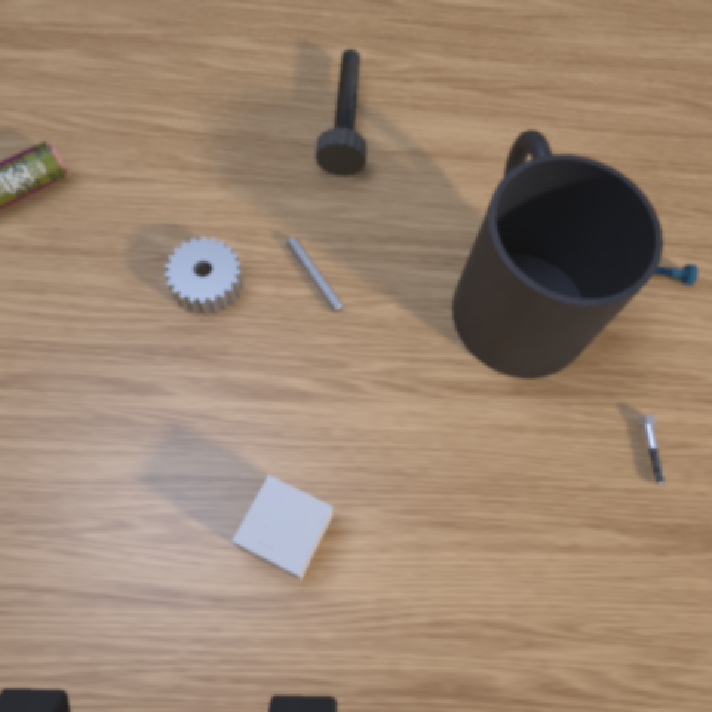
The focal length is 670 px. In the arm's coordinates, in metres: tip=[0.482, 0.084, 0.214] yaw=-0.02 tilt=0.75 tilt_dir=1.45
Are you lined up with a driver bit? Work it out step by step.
Driver bit: pixel (315, 275)
Spot straight below the gripper: (265, 659)
Error right in the picture ≈ 0.011 m
Error up in the picture ≈ 0.187 m
Picture right, in the arm's axes = (cos(yaw), sin(yaw)) = (cos(-0.02), sin(-0.02)) = (1.000, -0.020)
Picture up, in the arm's axes = (-sin(yaw), cos(yaw)) = (0.020, 1.000)
Move = error right × picture right + error up × picture up = 0.011 × (1.000, -0.020) + 0.187 × (0.020, 1.000) = (0.015, 0.187) m
Target = tip + move = (0.482, 0.084) + (0.015, 0.187) = (0.497, 0.271) m
Distance to move = √(0.015² + 0.187²) = 0.188 m
Lined up (within 0.02 m)? 0.188 ≥ 0.02, so no
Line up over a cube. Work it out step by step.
Cube: pixel (284, 527)
Spot straight below the gripper: (265, 659)
Error right in the picture ≈ 0.006 m
Error up in the picture ≈ 0.052 m
Picture right, in the arm's axes = (cos(yaw), sin(yaw)) = (cos(-0.02), sin(-0.02)) = (1.000, -0.020)
Picture up, in the arm's axes = (-sin(yaw), cos(yaw)) = (0.020, 1.000)
Move = error right × picture right + error up × picture up = 0.006 × (1.000, -0.020) + 0.052 × (0.020, 1.000) = (0.007, 0.052) m
Target = tip + move = (0.482, 0.084) + (0.007, 0.052) = (0.489, 0.136) m
Distance to move = √(0.007² + 0.052²) = 0.052 m
Already lined up (within 0.02 m)? 0.052 ≥ 0.02, so no
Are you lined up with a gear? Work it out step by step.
Gear: pixel (199, 266)
Spot straight below the gripper: (265, 659)
Error right in the picture ≈ -0.049 m
Error up in the picture ≈ 0.186 m
Picture right, in the arm's axes = (cos(yaw), sin(yaw)) = (cos(-0.02), sin(-0.02)) = (1.000, -0.020)
Picture up, in the arm's axes = (-sin(yaw), cos(yaw)) = (0.020, 1.000)
Move = error right × picture right + error up × picture up = -0.049 × (1.000, -0.020) + 0.186 × (0.020, 1.000) = (-0.045, 0.187) m
Target = tip + move = (0.482, 0.084) + (-0.045, 0.187) = (0.437, 0.271) m
Distance to move = √((-0.045)² + 0.187²) = 0.192 m
Lined up (within 0.02 m)? 0.192 ≥ 0.02, so no
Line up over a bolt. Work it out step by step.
Bolt: pixel (651, 447)
Spot straight below the gripper: (265, 659)
Error right in the picture ≈ 0.184 m
Error up in the picture ≈ 0.101 m
Picture right, in the arm's axes = (cos(yaw), sin(yaw)) = (cos(-0.02), sin(-0.02)) = (1.000, -0.020)
Picture up, in the arm's axes = (-sin(yaw), cos(yaw)) = (0.020, 1.000)
Move = error right × picture right + error up × picture up = 0.184 × (1.000, -0.020) + 0.101 × (0.020, 1.000) = (0.186, 0.097) m
Target = tip + move = (0.482, 0.084) + (0.186, 0.097) = (0.668, 0.181) m
Distance to move = √(0.186² + 0.097²) = 0.210 m
Already lined up (within 0.02 m)? 0.210 ≥ 0.02, so no
